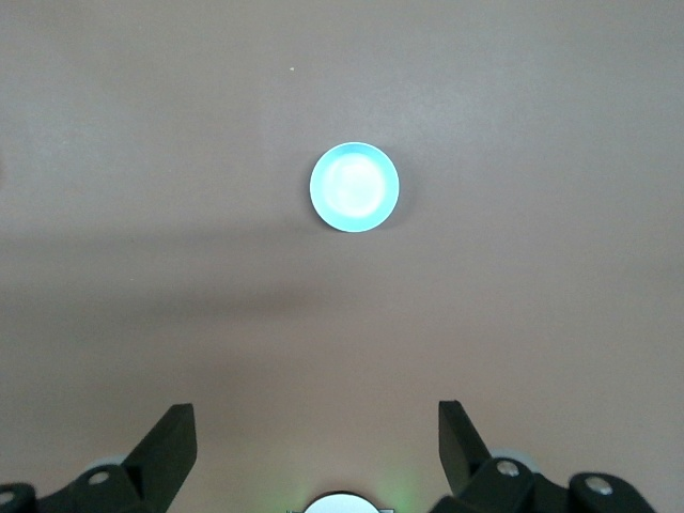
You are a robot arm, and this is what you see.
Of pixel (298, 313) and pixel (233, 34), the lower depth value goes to pixel (233, 34).
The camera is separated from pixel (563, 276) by 0.622 metres.
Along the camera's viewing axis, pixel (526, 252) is 0.615 metres out.
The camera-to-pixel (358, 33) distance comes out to 0.549 metres.
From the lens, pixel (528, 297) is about 0.630 metres away.
